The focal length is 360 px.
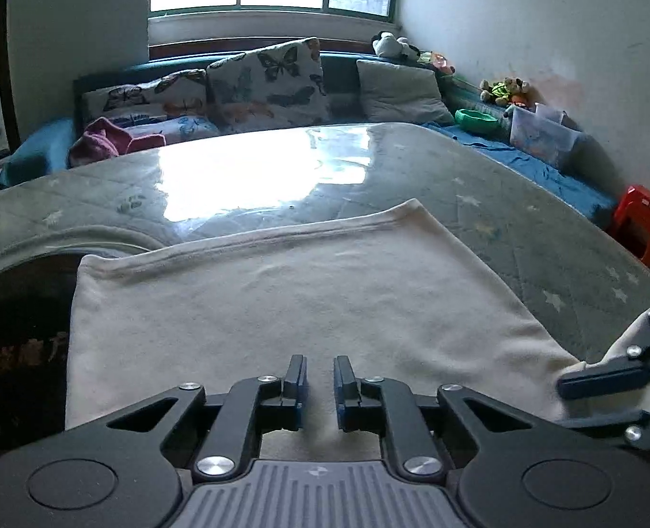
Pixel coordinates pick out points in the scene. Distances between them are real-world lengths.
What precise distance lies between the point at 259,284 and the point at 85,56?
1793 millimetres

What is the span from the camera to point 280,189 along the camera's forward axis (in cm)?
34.3

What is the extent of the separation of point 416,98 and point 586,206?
117.0 cm

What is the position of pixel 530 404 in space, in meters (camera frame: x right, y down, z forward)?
(0.111, 0.074, 0.157)

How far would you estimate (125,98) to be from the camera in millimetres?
1265

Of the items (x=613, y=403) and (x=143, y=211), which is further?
(x=143, y=211)

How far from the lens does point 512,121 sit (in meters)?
1.676

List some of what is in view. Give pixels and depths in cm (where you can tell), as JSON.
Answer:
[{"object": "red stool", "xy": [642, 222]}, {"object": "glass-topped table", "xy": [269, 171]}, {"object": "cream garment", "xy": [294, 304], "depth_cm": 21.2}, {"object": "green bowl", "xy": [476, 120], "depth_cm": 175.5}, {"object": "sofa", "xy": [342, 70], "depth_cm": 179.0}]

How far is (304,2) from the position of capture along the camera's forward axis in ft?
7.052

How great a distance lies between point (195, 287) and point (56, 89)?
1784 millimetres

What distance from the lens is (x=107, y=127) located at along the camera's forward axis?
1.130 m

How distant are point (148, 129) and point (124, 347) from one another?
1.371m

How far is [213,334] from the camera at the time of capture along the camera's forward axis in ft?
0.615

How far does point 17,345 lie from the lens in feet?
0.536

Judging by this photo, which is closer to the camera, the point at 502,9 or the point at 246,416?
the point at 246,416

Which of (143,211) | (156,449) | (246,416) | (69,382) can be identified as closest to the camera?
(156,449)

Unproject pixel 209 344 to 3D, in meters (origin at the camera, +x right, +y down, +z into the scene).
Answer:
(-0.062, 0.043, 0.182)

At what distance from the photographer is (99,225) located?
0.274 metres
